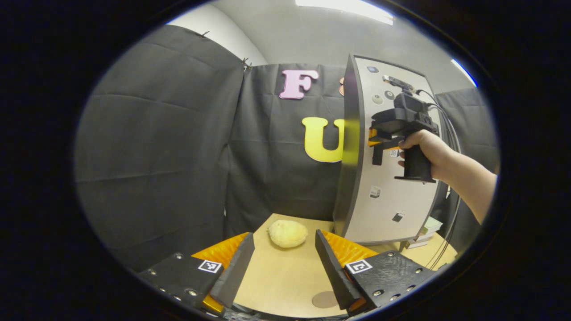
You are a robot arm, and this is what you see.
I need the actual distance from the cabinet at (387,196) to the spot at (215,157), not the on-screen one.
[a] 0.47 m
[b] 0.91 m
b
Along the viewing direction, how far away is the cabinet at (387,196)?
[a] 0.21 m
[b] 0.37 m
b
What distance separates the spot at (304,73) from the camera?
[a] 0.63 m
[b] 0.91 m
b
